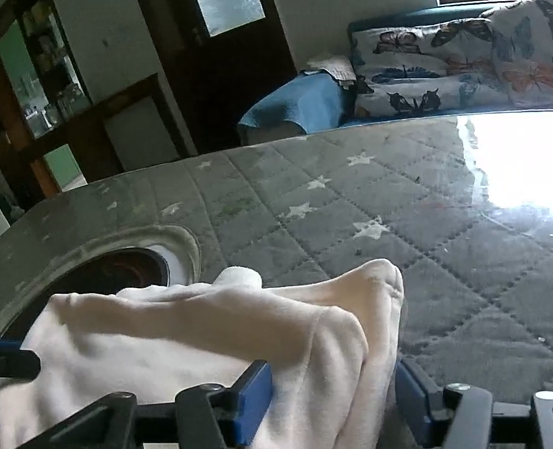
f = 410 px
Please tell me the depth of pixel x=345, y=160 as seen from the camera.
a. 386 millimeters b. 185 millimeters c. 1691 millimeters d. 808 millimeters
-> a. 386 millimeters
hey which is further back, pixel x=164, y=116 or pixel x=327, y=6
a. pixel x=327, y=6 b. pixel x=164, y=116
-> b. pixel x=164, y=116
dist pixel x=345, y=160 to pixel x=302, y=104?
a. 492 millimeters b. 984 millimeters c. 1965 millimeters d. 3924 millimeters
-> b. 984 millimeters
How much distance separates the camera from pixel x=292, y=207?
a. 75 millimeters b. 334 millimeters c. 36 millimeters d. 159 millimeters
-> b. 334 millimeters
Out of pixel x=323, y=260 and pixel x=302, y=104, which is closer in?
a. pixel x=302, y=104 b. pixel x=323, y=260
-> b. pixel x=323, y=260
